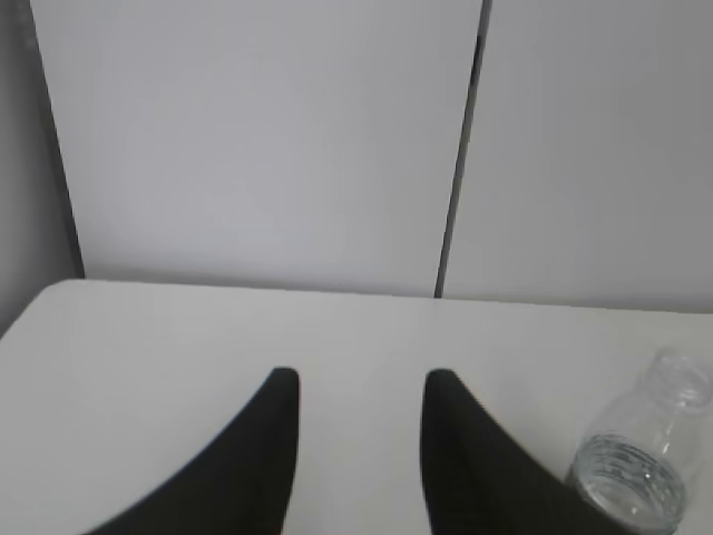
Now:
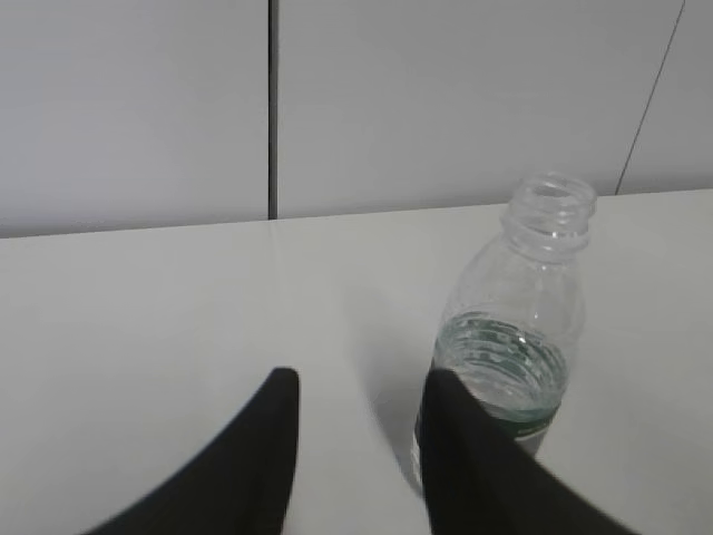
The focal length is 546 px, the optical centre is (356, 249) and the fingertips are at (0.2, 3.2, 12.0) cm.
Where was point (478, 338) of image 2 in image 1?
[612, 456]
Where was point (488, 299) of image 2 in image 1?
[625, 428]
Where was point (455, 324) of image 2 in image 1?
[593, 442]
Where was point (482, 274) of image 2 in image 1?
[622, 409]
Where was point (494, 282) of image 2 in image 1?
[631, 418]
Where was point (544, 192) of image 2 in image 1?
[676, 372]
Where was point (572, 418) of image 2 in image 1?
out of view
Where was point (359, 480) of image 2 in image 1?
out of view
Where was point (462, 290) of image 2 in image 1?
[603, 417]
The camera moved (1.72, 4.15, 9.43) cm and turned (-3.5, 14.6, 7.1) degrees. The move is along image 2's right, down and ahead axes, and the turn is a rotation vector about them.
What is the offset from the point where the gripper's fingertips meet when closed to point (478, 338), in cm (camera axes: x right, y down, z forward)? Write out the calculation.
Match in image 1: (612, 456)
Lens distortion: small
Corrected for the turn = (612, 456) rotated by (3.5, -14.6, -7.1) degrees = (473, 382)
Disparity in y = 382 − 338 = 44 px
Pixels from centre = 382 − 249 = 133 px
Depth = (focal length × move down − pixels from centre × move ahead) / disparity = (546 × 4.15 − 133 × 9.43) / 44 = (2265.9 − 1254.19) / 44 = 1011.71 / 44 = 23.0 cm
Right of the camera = (x − centre x) × depth / focal length = (478 − 356) × 23.0 / 546 = 5.1 cm
Down from the camera = (y − centre y) × depth / focal length = (338 − 249) × 23.0 / 546 = 3.7 cm
Offset = (right, down, depth) − fingertips = (5.1, 3.7, 23.0) − (0.2, 3.2, 12.0) = (4.9, 0.5, 11.0) cm
Between the fingers? no
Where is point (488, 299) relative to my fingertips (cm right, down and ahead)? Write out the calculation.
Match in image 1: (625, 428)
Lens distortion: small
Corrected for the turn = (625, 428) rotated by (3.5, -14.6, -7.1) degrees = (481, 355)
Disparity in y = 355 − 299 = 56 px
Pixels from centre = 355 − 249 = 106 px
Depth = (focal length × move down − pixels from centre × move ahead) / disparity = (546 × 4.15 − 106 × 9.43) / 56 = (2265.9 − 999.58) / 56 = 1266.32 / 56 = 22.6 cm
Right of the camera = (x − centre x) × depth / focal length = (488 − 356) × 22.6 / 546 = 5.5 cm
Down from the camera = (y − centre y) × depth / focal length = (299 − 249) × 22.6 / 546 = 2.1 cm
Offset = (right, down, depth) − fingertips = (5.5, 2.1, 22.6) − (0.2, 3.2, 12.0) = (5.3, -1.1, 10.6) cm
Between the fingers? no
